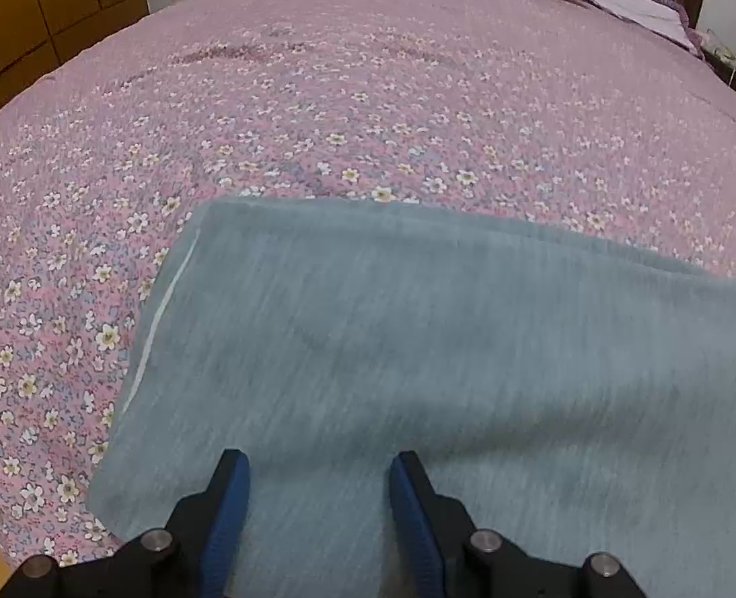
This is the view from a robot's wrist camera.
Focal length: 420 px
Work out how far the surface at (383, 540) is from the camera's viewpoint.
Options: 201 mm | 52 mm | 26 mm | 102 mm
Answer: 102 mm
Work out how far the surface at (171, 463) is from the camera's viewpoint.
Options: 174 mm | 75 mm | 114 mm
Answer: 114 mm
Work out how far the surface at (138, 120) is from the camera's viewpoint.
Options: 223 mm | 1772 mm | 445 mm | 888 mm
Answer: 223 mm
